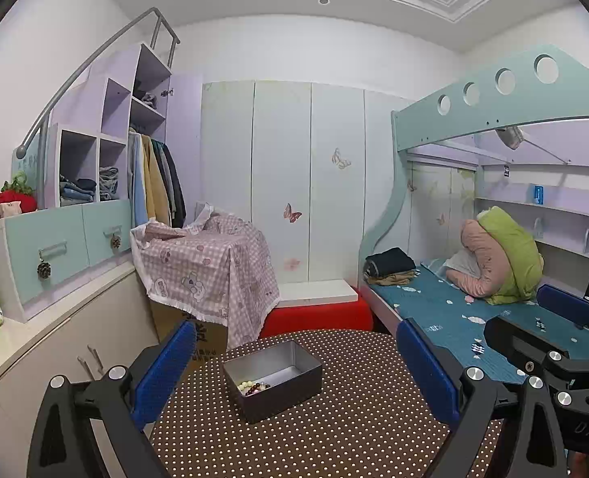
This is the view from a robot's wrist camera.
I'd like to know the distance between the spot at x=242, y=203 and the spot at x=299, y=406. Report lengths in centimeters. 147.0 centimeters
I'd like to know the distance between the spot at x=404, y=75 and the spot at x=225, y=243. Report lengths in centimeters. 192.2 centimeters
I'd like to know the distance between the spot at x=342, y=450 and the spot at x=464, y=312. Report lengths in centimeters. 122.0 centimeters
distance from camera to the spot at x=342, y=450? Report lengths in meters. 0.247 meters
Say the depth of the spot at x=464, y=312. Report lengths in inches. 43.4 inches
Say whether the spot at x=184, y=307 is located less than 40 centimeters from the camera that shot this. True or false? false
